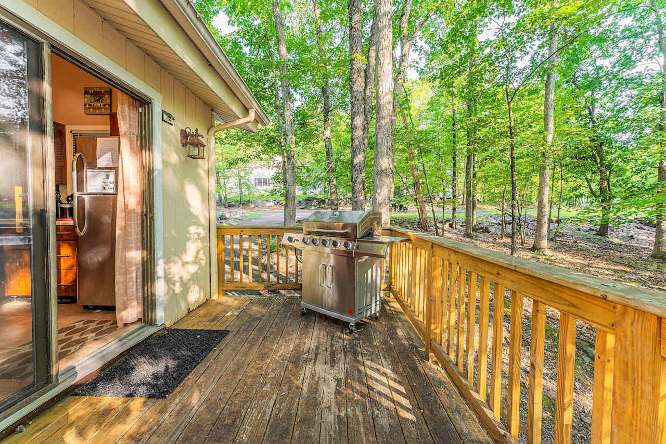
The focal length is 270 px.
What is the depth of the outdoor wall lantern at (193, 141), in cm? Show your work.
Edge pixels: (196, 128), (196, 159)
Physical size ~ 33.9 cm
Size in pixels = 159 - 128 = 31 px
Depth = focal length * physical size / size in pixels = 270 * 33.9 / 31 = 295.3 cm
